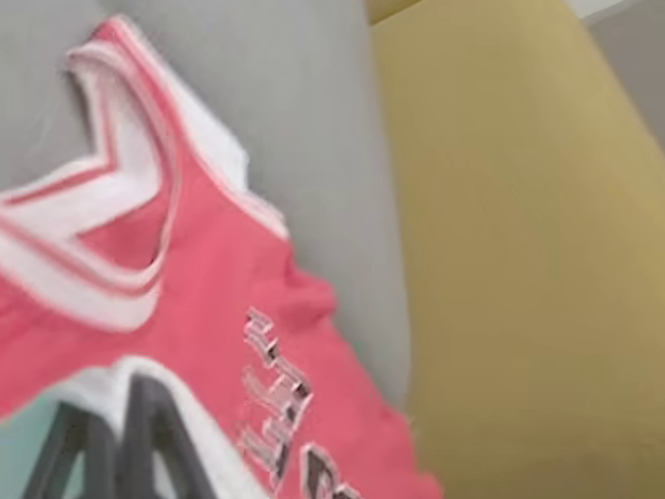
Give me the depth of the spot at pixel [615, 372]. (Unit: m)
About 0.871 m.
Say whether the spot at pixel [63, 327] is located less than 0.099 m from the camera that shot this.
Nope.
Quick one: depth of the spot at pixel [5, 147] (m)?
About 0.234 m.
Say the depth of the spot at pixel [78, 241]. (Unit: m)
About 0.237 m.
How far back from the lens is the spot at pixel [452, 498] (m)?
About 0.861 m.
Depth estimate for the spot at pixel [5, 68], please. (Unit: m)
About 0.251 m.
